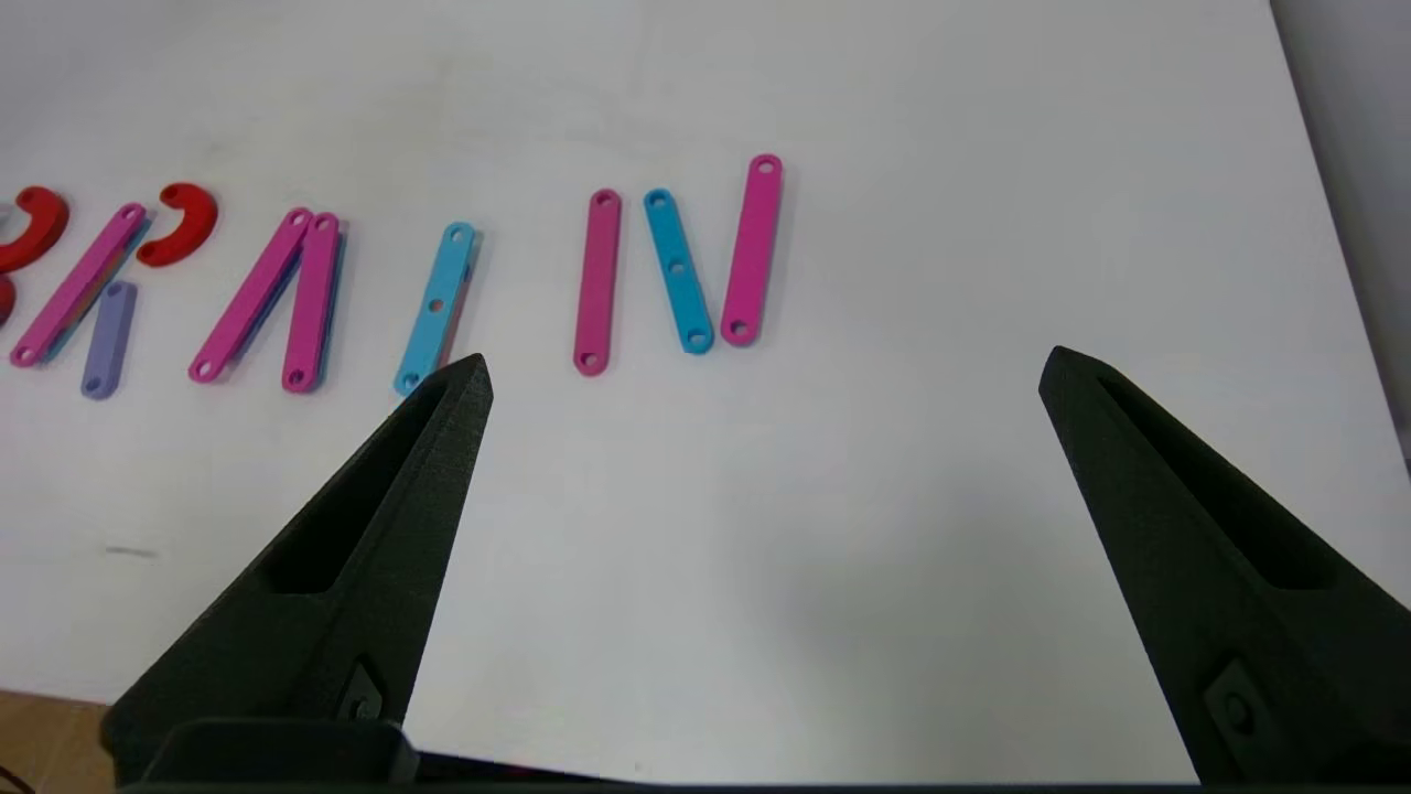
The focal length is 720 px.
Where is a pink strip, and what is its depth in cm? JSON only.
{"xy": [75, 293], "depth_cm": 45.8}
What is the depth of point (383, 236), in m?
0.46
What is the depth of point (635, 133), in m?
0.47
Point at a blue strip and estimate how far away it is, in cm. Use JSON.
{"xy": [678, 268], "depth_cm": 41.1}
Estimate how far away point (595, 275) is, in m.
0.41
